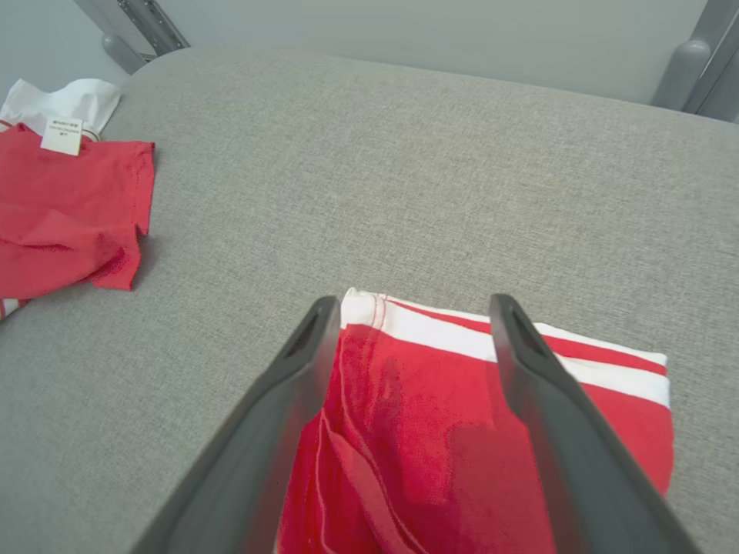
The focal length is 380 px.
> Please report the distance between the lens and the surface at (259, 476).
6.5 centimetres
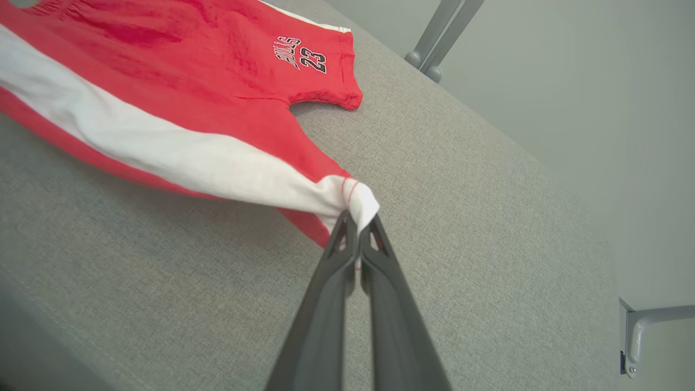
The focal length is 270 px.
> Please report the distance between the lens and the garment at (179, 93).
23.3 centimetres
